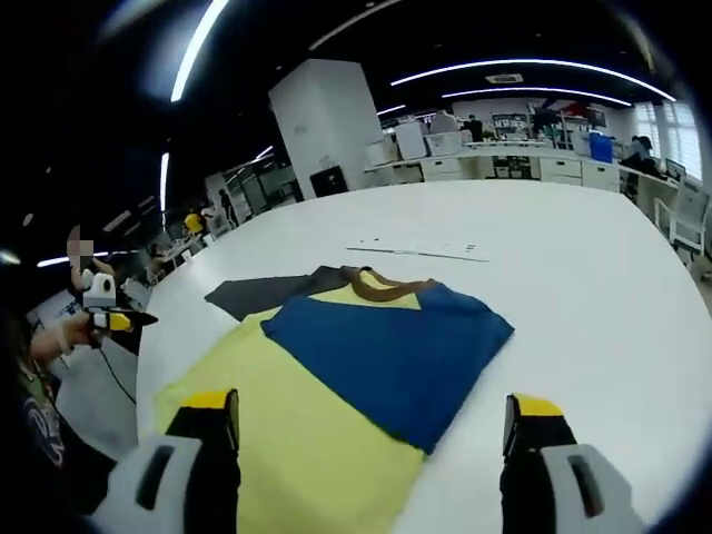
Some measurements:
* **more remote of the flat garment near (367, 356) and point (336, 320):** point (336, 320)
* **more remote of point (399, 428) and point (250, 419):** point (250, 419)
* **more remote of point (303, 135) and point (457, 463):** point (303, 135)
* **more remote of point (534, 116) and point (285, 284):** point (534, 116)
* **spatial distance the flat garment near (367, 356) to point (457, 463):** 5 inches
